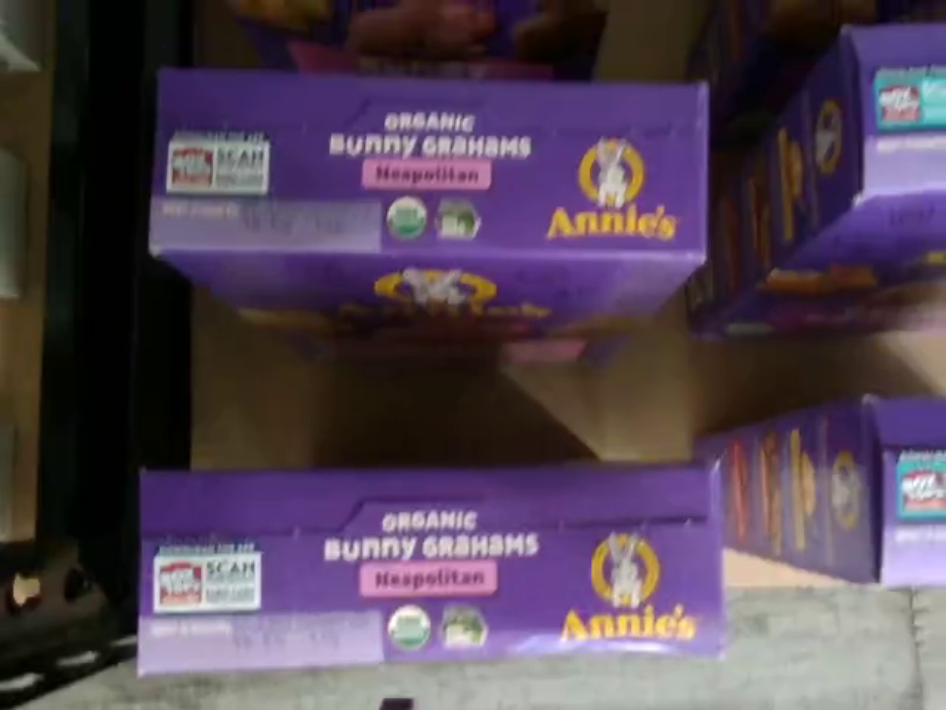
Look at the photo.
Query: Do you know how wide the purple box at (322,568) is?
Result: ~4 centimetres.
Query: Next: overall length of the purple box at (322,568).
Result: ~13 centimetres.
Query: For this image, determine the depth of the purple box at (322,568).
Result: ~21 centimetres.
